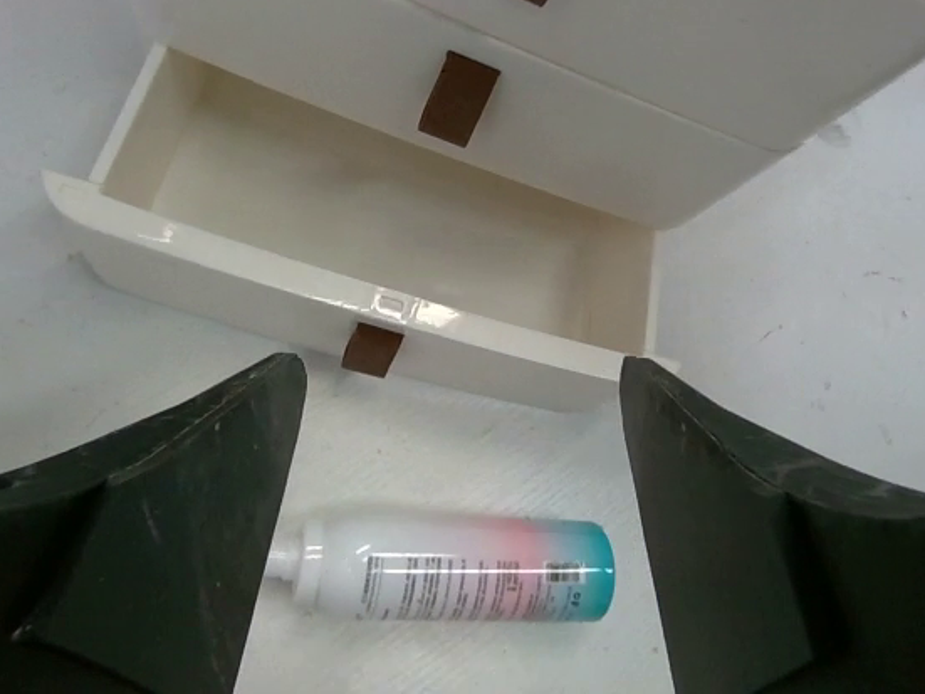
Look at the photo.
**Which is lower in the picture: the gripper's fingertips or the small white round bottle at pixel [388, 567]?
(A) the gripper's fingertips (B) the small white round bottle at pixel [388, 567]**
B

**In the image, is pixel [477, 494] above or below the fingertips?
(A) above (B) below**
B

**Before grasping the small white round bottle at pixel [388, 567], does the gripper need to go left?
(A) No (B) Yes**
B

